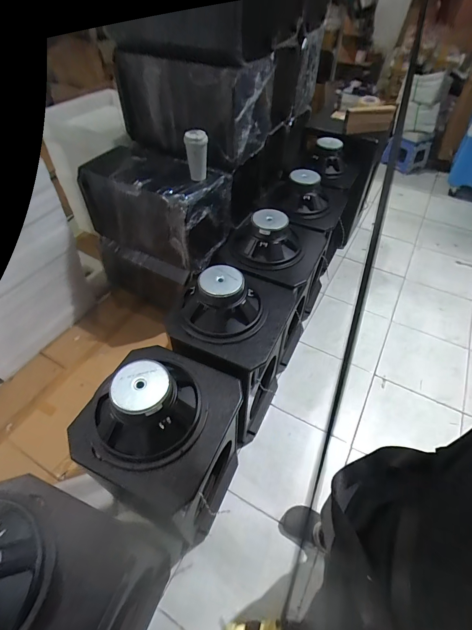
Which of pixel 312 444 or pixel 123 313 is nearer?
pixel 312 444

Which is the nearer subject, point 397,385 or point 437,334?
point 397,385

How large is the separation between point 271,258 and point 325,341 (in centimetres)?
70.6

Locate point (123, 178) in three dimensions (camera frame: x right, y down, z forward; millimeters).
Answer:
(-446, -539, 1287)

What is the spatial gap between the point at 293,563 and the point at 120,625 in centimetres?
55.3

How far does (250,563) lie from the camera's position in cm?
109.8

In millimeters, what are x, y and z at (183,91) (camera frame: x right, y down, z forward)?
(-197, -846, 1229)

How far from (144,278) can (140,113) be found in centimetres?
73.0

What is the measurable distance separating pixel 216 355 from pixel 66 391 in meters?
0.872

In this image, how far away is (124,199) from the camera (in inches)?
52.95

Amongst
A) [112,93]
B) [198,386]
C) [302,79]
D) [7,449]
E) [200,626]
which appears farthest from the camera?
[302,79]

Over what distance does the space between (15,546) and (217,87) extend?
4.502 feet

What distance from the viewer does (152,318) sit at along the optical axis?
5.579ft

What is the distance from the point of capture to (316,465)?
1302mm

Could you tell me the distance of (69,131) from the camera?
163.3 cm

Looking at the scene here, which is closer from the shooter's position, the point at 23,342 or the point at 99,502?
the point at 99,502

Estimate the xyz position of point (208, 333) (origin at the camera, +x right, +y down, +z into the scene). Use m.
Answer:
(-0.081, 0.054, 0.963)

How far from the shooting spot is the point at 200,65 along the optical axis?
1.098 m

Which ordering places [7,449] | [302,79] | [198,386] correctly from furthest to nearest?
[302,79] > [7,449] > [198,386]

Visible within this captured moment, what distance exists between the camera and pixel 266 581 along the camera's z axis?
1.070 m

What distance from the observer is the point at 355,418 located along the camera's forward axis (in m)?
1.427

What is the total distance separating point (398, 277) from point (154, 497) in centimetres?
188.8

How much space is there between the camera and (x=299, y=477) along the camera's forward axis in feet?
4.137
